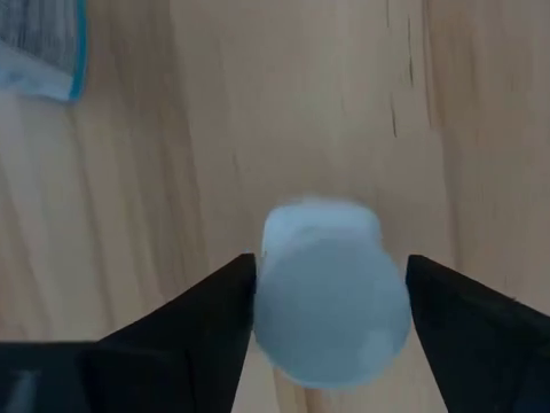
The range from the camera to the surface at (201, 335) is 63 mm.
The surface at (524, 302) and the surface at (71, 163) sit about 226 mm from each other.
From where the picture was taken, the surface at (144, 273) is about 179 mm away.
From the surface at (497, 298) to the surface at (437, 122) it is 114 mm.
